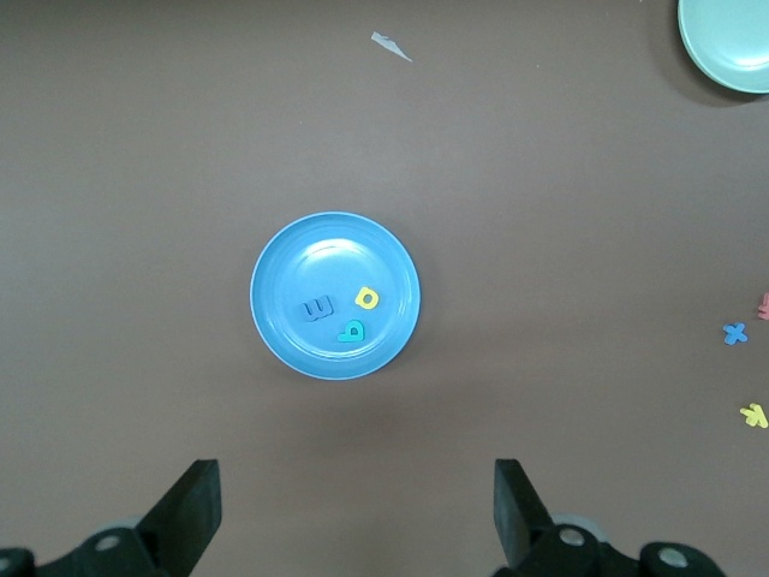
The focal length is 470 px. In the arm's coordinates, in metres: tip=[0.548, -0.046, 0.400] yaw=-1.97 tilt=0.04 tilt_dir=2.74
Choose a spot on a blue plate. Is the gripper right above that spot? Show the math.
Blue plate: pixel (334, 283)
Going straight down, the gripper lands at: (380, 301)
Gap right in the image: about -0.054 m
Gap up in the image: about 0.023 m
Image right, in the arm's axes = (cos(yaw), sin(yaw)) = (cos(-1.97), sin(-1.97)) = (-0.389, -0.921)
Image up, in the arm's axes = (-sin(yaw), cos(yaw)) = (0.921, -0.389)
Move = gap right * image right + gap up * image up = -0.054 * (-0.389, -0.921) + 0.023 * (0.921, -0.389) = (0.042, 0.041) m
Target = tip + move = (0.548, -0.046) + (0.042, 0.041) = (0.590, -0.005) m
Length of the move = sqrt(0.042^2 + 0.041^2) = 0.059 m
Lined up (within 0.02 m)? 0.059 >= 0.02, so no
